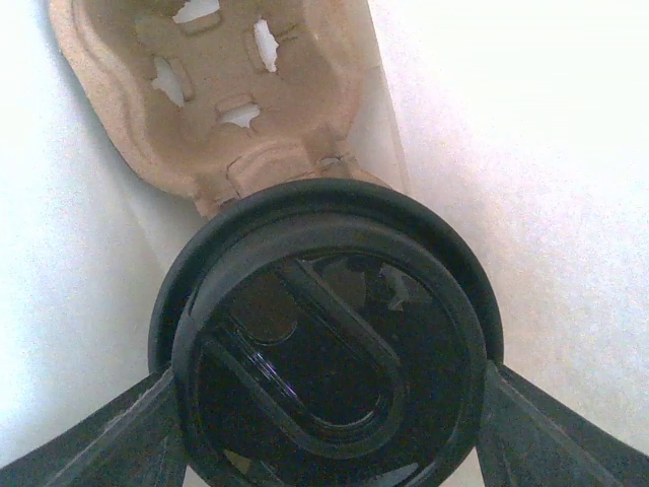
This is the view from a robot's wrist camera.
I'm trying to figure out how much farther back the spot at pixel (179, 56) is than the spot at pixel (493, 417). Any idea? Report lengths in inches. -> 1.9 inches
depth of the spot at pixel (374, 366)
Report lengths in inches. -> 3.6 inches
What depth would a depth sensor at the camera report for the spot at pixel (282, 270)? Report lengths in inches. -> 3.4 inches
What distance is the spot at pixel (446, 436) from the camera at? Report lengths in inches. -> 3.6 inches
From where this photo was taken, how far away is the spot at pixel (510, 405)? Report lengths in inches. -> 3.1 inches
